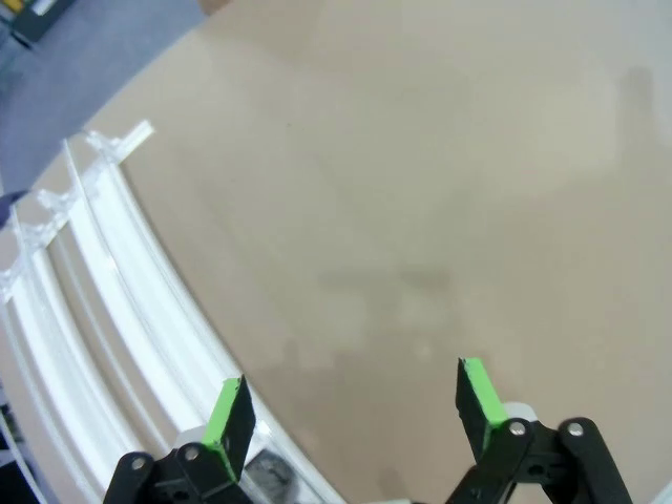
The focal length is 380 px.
Input: At what distance from the camera does the spot at <183, 75> appear? A rough figure will do.
Output: Depth: 29 centimeters.
Input: Tell me how far into the scene the white lanes near <105, 284> sits, measured from the camera. A rough figure will do.
Output: Close to 27 centimeters.
Input: What's the spatial distance between the white lanes near <105, 284> and the spot at <279, 382>? A rough figure will do.
Output: I'd say 16 centimeters.
